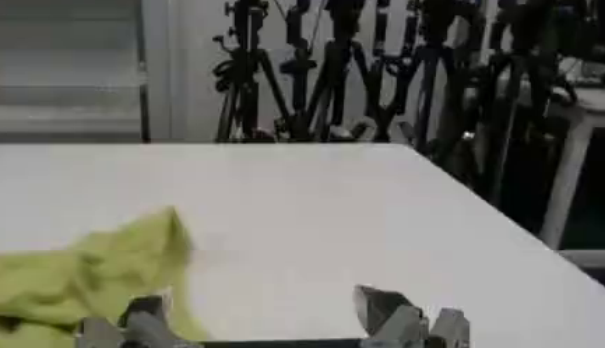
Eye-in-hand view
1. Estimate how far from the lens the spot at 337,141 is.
roughly 1.39 metres
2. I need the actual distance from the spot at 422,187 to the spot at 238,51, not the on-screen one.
roughly 0.81 metres
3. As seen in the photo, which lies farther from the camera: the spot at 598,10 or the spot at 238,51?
the spot at 598,10
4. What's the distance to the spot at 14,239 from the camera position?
roughly 0.39 metres
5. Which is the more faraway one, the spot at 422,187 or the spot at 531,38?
the spot at 531,38
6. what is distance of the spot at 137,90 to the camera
roughly 1.41 metres
